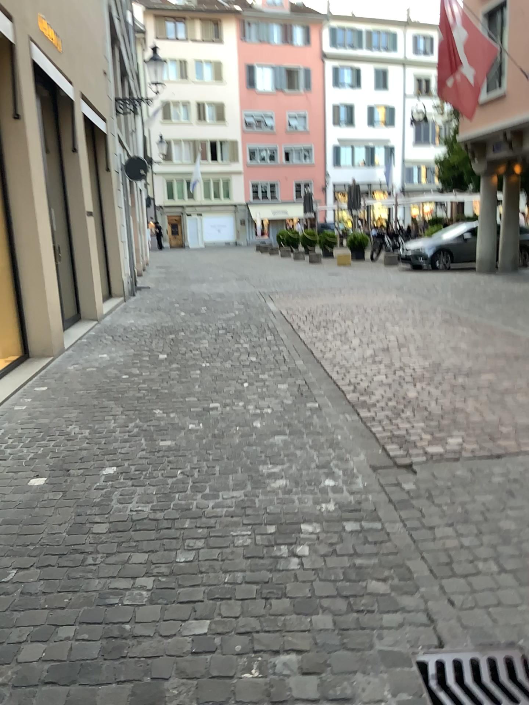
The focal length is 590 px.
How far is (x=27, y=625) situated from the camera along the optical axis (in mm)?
2035

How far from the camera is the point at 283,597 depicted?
2170 mm

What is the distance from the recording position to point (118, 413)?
14.6 ft

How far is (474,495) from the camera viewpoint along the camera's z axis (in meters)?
2.94

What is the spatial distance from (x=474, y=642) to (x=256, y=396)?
2.94 meters

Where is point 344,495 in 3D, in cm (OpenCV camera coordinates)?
(42, 78, 302)

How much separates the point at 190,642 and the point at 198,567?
1.44ft

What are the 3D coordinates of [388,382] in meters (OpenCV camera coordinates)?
(1.03, 0.31, 4.82)

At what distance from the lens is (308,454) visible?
3.60 metres

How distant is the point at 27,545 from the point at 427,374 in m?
3.43

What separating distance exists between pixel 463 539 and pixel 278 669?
110 centimetres

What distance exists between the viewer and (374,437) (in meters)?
3.88

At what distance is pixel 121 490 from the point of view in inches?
123

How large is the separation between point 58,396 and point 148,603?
10.2ft

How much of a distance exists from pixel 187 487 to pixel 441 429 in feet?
5.95

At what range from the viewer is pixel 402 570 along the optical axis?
2342 millimetres

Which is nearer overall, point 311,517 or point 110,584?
point 110,584

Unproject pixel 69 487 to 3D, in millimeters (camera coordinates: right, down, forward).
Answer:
(-1053, 773, 3184)

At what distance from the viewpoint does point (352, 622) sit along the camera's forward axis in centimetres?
204
